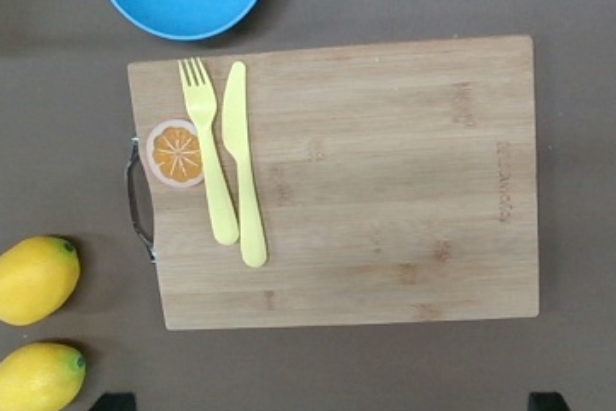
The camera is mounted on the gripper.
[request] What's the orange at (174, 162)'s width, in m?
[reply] About 0.046 meters, judging by the image.
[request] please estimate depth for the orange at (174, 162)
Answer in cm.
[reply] Approximately 55.6 centimeters.
